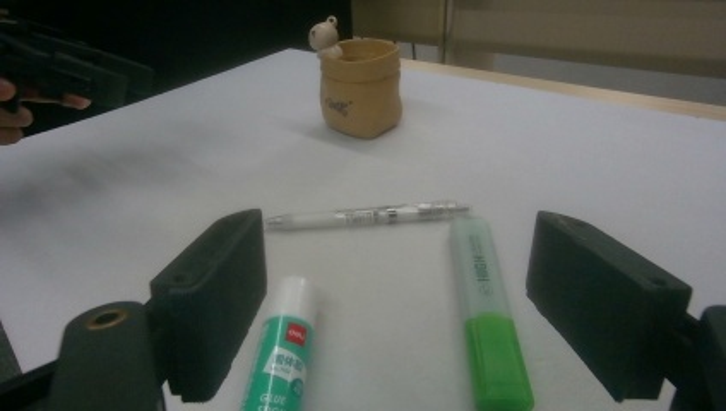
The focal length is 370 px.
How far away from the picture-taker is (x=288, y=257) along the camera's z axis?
0.247m

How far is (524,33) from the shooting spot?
1.523 m

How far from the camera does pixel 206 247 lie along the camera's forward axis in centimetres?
8.1

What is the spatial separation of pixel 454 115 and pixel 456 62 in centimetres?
153.0

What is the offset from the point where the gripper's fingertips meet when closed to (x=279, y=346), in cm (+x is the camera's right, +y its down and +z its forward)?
(-4.5, 5.4, 5.3)

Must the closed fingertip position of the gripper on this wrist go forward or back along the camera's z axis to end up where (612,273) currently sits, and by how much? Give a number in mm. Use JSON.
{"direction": "back", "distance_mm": 47}

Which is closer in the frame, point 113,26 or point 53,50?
point 53,50

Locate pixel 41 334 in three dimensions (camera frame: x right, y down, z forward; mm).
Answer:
(-184, 74, 213)

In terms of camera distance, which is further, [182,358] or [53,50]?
[53,50]

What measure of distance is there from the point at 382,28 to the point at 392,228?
6.017 ft

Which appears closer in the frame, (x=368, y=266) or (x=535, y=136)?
(x=368, y=266)

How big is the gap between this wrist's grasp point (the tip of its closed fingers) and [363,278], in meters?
0.121

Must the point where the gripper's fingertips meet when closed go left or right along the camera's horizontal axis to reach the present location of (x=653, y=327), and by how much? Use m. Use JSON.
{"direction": "right", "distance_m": 0.039}

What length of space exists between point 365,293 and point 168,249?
14.8 centimetres

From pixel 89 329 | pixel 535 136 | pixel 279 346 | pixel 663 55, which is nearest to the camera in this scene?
pixel 89 329

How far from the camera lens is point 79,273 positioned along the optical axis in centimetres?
25.0

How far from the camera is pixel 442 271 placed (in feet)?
0.744

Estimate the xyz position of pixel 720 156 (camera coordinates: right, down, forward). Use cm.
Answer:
(29.0, -4.1, 29.9)

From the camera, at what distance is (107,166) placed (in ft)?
1.203

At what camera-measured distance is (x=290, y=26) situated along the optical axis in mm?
1214

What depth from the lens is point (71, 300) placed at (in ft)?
0.760

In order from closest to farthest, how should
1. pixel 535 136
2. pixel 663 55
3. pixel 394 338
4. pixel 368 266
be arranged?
1. pixel 394 338
2. pixel 368 266
3. pixel 535 136
4. pixel 663 55

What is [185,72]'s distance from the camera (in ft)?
3.224

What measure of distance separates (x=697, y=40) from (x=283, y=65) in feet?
4.842

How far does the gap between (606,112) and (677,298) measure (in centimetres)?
39.4

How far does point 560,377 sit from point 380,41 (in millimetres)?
311

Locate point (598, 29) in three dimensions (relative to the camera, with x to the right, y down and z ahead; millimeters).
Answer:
(891, -666, 1385)
